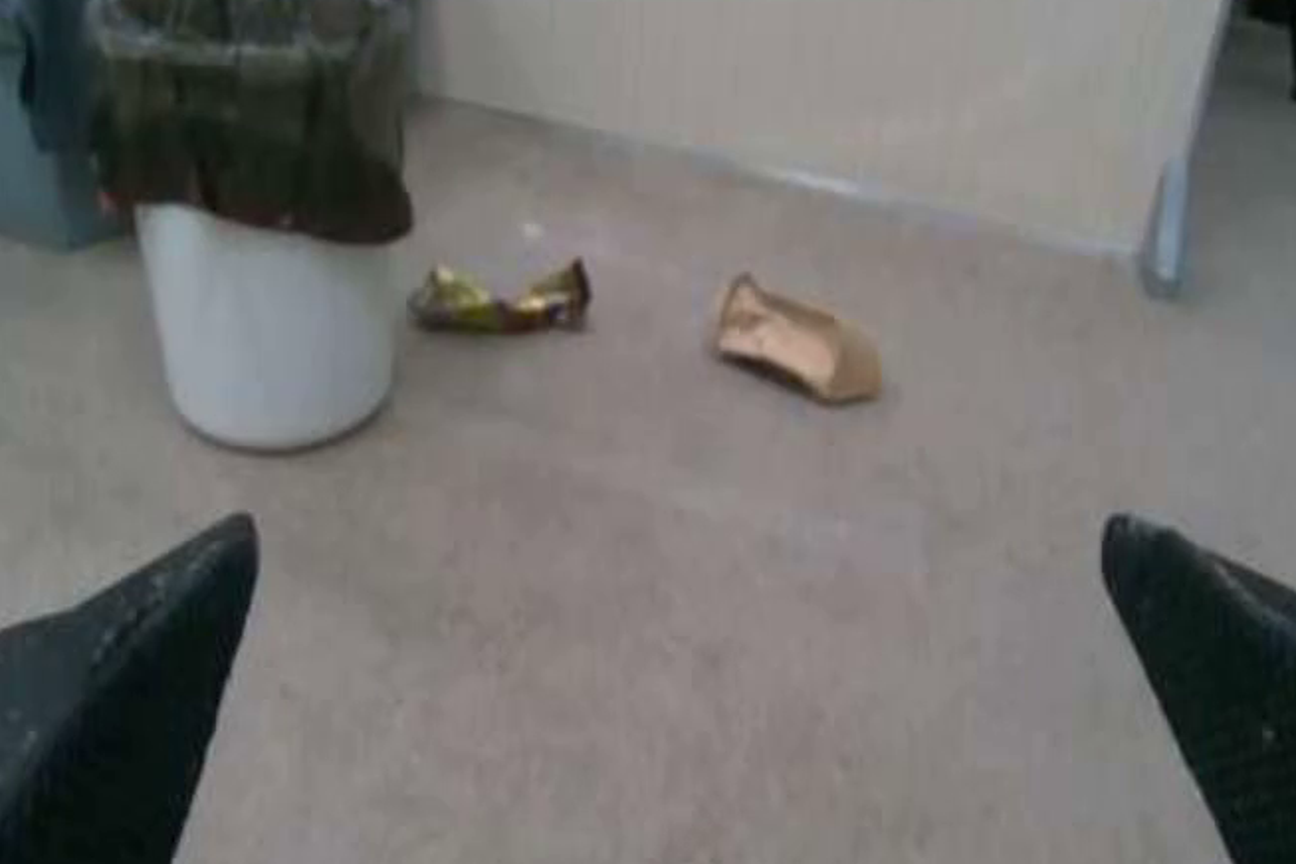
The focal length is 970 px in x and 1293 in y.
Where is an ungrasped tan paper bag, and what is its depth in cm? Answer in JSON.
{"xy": [805, 343], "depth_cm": 104.3}
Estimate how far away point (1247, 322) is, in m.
1.324
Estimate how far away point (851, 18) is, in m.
1.521
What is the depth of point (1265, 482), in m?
0.986
